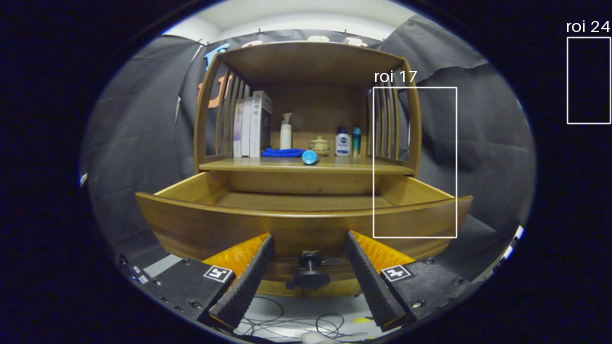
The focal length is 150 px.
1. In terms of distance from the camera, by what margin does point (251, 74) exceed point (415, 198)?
5.5 inches
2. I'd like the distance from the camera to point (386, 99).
16.6 inches
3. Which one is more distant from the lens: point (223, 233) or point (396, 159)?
Point (396, 159)
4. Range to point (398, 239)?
5.9 inches
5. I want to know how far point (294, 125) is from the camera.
24.4 inches
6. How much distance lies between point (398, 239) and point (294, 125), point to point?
23.6 inches
